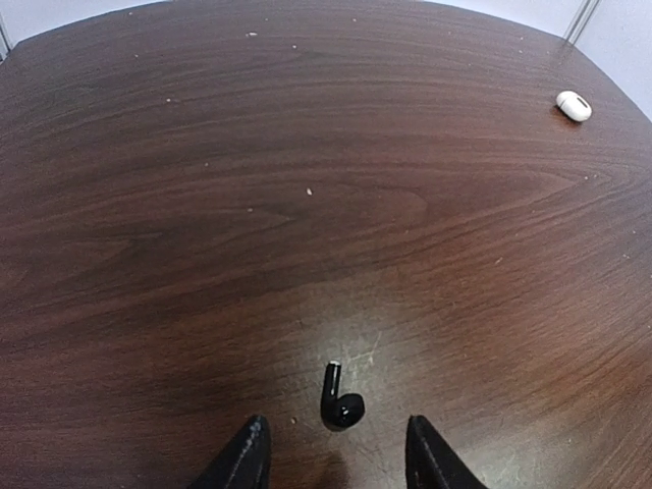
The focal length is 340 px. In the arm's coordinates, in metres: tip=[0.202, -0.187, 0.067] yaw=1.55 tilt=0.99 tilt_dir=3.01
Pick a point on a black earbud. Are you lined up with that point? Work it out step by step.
Black earbud: pixel (342, 412)
Going straight down, the gripper lands at: (317, 437)
Error right in the picture: about 0.010 m
Error up in the picture: about 0.010 m
Picture right, in the arm's axes = (cos(yaw), sin(yaw)) = (cos(1.55), sin(1.55)) = (0.021, 1.000)
Picture up, in the arm's axes = (-sin(yaw), cos(yaw)) = (-1.000, 0.021)
Move = error right * picture right + error up * picture up = 0.010 * (0.021, 1.000) + 0.010 * (-1.000, 0.021) = (-0.010, 0.010) m
Target = tip + move = (0.202, -0.187) + (-0.010, 0.010) = (0.192, -0.177) m
Distance to move = sqrt((-0.010)^2 + 0.010^2) = 0.014 m
Lined up (within 0.02 m)? 0.014 < 0.02, so yes
